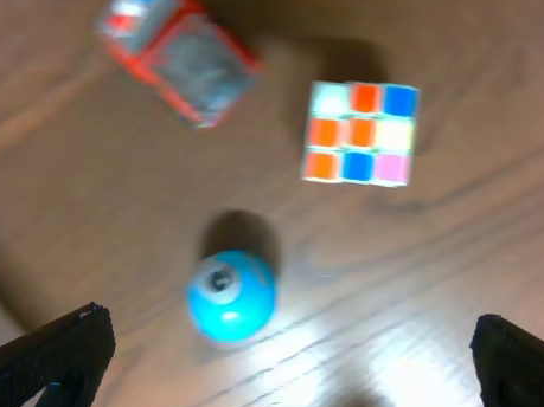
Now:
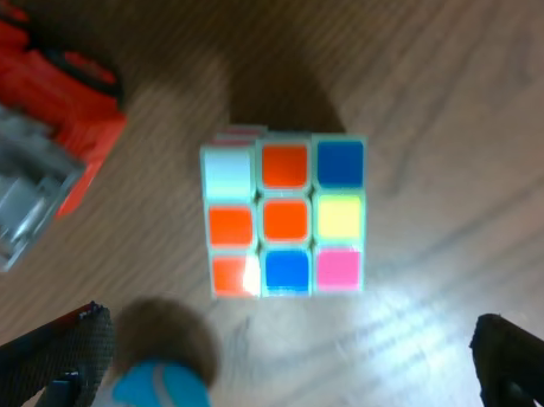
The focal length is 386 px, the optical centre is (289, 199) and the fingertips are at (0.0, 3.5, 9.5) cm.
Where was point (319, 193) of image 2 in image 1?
[385, 118]
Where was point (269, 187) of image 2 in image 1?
[354, 111]
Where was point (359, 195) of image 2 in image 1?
[410, 122]
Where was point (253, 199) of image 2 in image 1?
[343, 117]
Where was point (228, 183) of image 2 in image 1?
[329, 105]
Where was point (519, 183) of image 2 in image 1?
[513, 154]
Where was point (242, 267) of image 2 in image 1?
[330, 160]
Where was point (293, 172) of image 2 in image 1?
[370, 102]
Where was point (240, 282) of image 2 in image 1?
[326, 170]
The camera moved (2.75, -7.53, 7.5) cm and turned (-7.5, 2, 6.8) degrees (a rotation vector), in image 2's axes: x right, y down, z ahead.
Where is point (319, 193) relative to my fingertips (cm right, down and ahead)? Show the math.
In image 1: (385, 118)
Lens distortion: small
With the camera's turn undone = (385, 118) rotated by (7.5, -2, -6.8) degrees = (361, 54)
Parallax in y = 54 - 193 = -139 px
Pixels from centre = 54 - 199 = -145 px
Depth = (focal length * move down - pixels from centre * move ahead) / parallax = (386 * (-7.53) - (-145) * 7.5) / (-139) = (-2906.58 - (-1087.5)) / (-139) = -1819.08 / (-139) = 13.1 cm
Right of the camera = (x - centre x) * depth / focal length = (319 - 289) * 13.1 / 386 = 1.0 cm
Down from the camera = (y - centre y) * depth / focal length = (193 - 199) * 13.1 / 386 = -0.2 cm
From the fingertips = (right, down, depth) - fingertips = (1.0, -0.2, 13.1) - (0.0, 3.5, 9.5) = (1.0, -3.7, 3.6) cm
Between the fingers? no
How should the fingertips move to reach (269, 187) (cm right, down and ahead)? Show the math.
In image 1: (354, 111)
Lens distortion: small
With the camera's turn undone = (354, 111) rotated by (7.5, -2, -6.8) degrees = (328, 50)
Parallax in y = 50 - 187 = -137 px
Pixels from centre = 50 - 199 = -149 px
Depth = (focal length * move down - pixels from centre * move ahead) / parallax = (386 * (-7.53) - (-149) * 7.5) / (-137) = (-2906.58 - (-1117.5)) / (-137) = -1789.08 / (-137) = 13.1 cm
Right of the camera = (x - centre x) * depth / focal length = (269 - 289) * 13.1 / 386 = -0.7 cm
Down from the camera = (y - centre y) * depth / focal length = (187 - 199) * 13.1 / 386 = -0.4 cm
From the fingertips = (right, down, depth) - fingertips = (-0.7, -0.4, 13.1) - (0.0, 3.5, 9.5) = (-0.7, -3.9, 3.6) cm
Between the fingers? no
